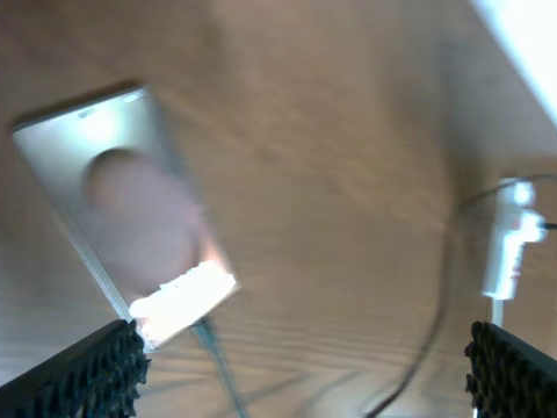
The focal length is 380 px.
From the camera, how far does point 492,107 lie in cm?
58.1

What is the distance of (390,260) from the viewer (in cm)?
43.6

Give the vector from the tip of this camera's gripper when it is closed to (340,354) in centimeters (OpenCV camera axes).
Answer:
(5.8, 12.0, 29.8)

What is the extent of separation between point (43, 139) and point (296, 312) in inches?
9.41

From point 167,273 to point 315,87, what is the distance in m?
0.208

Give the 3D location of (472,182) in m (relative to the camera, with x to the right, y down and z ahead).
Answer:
(0.299, -0.040, 0.554)

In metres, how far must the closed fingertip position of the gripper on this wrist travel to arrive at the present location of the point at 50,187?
0.193

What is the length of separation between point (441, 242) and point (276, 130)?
1.019 feet

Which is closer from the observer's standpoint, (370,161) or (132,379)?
(132,379)

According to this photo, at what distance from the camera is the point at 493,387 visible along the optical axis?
81mm

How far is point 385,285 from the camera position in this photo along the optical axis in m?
0.434

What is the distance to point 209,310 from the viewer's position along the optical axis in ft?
0.978

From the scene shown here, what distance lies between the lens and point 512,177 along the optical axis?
2.118ft

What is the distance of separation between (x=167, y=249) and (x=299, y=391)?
0.659 feet

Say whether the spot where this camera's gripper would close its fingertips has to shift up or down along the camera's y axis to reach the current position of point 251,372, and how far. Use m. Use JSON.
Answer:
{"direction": "down", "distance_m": 0.105}

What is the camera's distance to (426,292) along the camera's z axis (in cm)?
48.9

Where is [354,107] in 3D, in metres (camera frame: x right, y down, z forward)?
(0.078, -0.104, 0.382)

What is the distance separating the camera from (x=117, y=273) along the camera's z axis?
25.1 cm

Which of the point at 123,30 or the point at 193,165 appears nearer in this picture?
the point at 123,30

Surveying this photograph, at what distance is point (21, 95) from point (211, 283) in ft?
0.538

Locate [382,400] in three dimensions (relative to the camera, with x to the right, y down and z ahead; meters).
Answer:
(0.126, 0.231, 0.443)

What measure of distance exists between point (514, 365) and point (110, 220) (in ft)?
0.758

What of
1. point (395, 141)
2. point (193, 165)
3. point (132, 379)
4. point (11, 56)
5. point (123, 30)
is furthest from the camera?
point (395, 141)

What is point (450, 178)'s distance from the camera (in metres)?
0.510

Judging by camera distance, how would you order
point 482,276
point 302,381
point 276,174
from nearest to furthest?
1. point 276,174
2. point 302,381
3. point 482,276

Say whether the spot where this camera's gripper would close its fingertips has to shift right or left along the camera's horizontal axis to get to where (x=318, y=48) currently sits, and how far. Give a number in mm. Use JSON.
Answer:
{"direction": "right", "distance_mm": 30}
